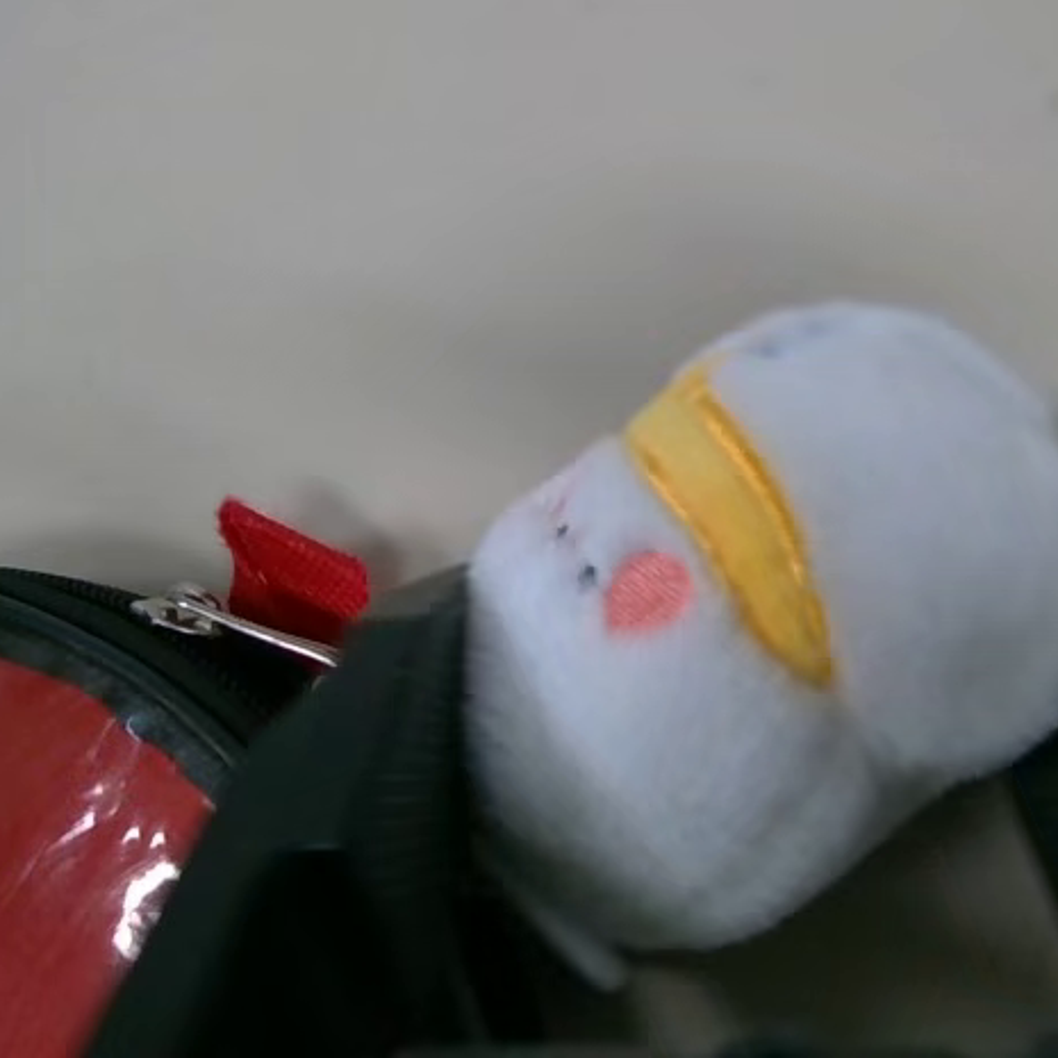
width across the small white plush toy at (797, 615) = 4.1 centimetres
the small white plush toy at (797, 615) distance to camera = 6.8 centimetres
